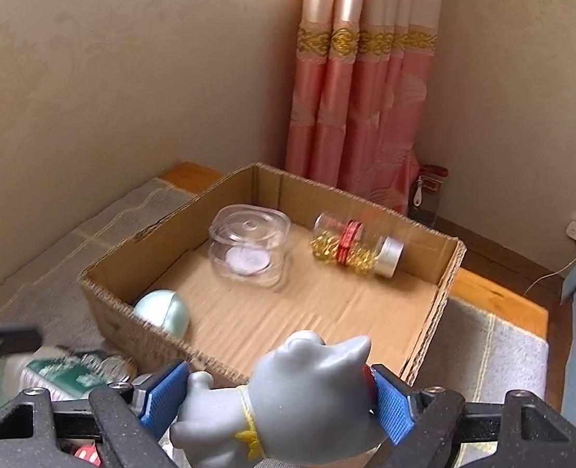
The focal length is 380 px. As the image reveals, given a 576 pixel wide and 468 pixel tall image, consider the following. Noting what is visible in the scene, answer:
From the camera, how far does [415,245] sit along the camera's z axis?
39.3 cm

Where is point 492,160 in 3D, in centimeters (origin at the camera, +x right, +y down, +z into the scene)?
(71.2, -27.3, 121.3)

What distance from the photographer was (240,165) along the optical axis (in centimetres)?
76.0

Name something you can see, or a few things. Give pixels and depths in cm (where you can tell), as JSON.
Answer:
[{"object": "shallow cardboard box", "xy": [424, 336], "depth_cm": 26.2}, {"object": "grey cat figurine", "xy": [302, 406], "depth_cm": 10.1}, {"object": "pale green ball", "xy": [162, 312], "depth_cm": 30.6}, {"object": "silver cap", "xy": [389, 257], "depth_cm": 37.6}, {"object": "green-and-white packet", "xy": [62, 373], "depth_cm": 22.7}, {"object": "clear round container", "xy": [249, 247]}]

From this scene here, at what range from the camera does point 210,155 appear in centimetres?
66.4

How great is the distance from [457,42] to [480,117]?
0.867ft

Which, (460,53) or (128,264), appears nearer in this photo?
(128,264)

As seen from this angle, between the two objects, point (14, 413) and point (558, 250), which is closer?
point (14, 413)

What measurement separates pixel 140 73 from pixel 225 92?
0.195m

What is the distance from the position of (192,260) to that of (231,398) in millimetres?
290

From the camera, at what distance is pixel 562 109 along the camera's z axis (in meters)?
0.986

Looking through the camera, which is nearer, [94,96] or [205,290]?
[205,290]

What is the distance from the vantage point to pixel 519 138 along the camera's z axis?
1.121 meters

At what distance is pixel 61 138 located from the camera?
0.389 metres

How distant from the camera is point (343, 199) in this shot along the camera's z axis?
0.415 m

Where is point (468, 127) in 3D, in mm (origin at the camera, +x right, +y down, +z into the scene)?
(617, -381, 1205)

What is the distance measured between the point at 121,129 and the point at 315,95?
38.8cm

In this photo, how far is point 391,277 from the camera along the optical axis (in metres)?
0.405
